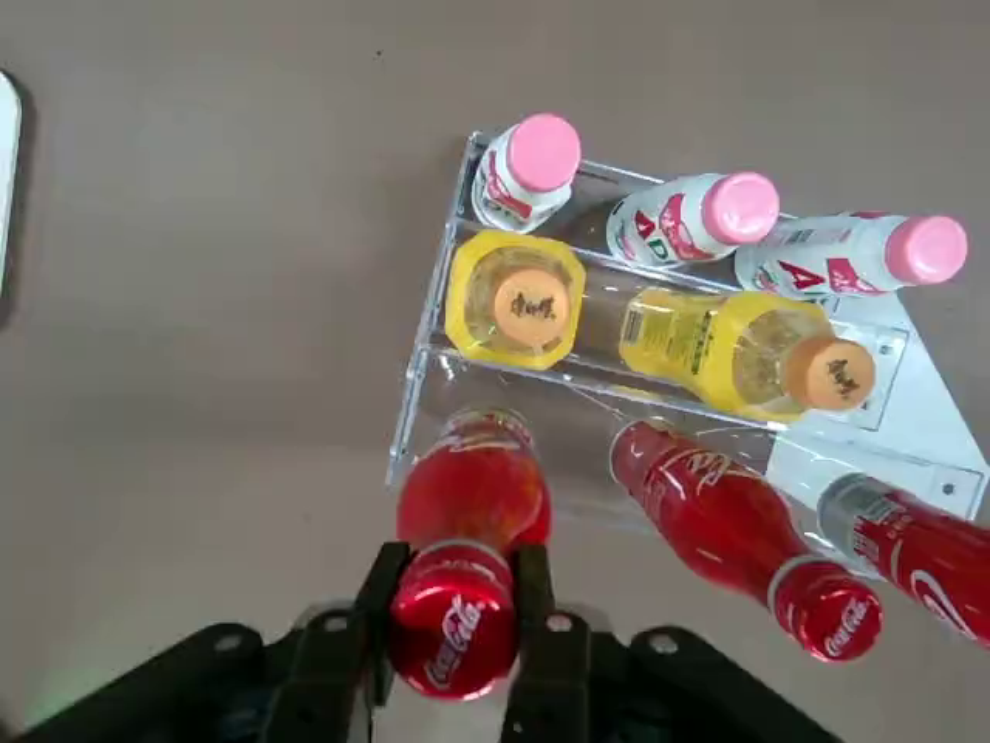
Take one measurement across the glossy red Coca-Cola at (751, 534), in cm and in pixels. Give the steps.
Actual size ≈ 4.4 cm
Edges: (707, 579), (783, 502)
Apparent size = √((783 - 707)² + (579 - 502)²) = 108 px
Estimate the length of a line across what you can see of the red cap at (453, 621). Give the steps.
Actual size ≈ 3.2 cm
Edges: (453, 540), (453, 698)
Apparent size = 698 - 540 = 158 px
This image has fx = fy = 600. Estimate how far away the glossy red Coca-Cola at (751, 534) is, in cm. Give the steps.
Distance = focal length × actual size / apparent size = 600 × 4.4 / 108 = 24.4 cm
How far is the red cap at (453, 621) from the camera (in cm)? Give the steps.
Distance = focal length × actual size / apparent size = 600 × 3.2 / 158 = 12.2 cm
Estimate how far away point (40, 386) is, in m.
0.51
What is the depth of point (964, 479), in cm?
36.2
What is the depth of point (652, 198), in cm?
41.2
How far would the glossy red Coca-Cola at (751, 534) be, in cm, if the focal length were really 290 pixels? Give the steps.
Distance = focal length × actual size / apparent size = 290 × 4.4 / 108 = 11.8 cm
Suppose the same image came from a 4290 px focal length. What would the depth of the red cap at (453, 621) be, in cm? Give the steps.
Distance = focal length × actual size / apparent size = 4290 × 3.2 / 158 = 86.9 cm
